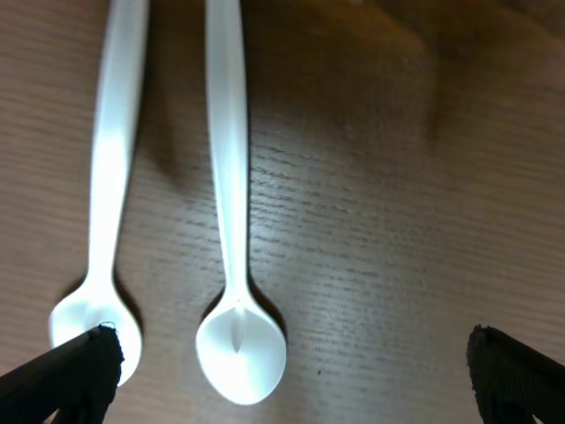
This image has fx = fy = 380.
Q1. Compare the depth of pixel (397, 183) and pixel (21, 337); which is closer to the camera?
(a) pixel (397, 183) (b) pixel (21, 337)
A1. (a) pixel (397, 183)

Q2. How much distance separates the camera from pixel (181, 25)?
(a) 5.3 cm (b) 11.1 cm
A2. (b) 11.1 cm

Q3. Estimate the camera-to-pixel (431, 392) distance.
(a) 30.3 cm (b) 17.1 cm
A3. (b) 17.1 cm

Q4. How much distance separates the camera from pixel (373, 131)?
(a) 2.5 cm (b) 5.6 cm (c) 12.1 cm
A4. (c) 12.1 cm

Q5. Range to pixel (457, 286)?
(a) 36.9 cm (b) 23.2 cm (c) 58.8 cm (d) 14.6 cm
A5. (d) 14.6 cm

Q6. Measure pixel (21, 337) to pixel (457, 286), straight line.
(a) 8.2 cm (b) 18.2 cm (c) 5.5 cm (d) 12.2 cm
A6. (b) 18.2 cm

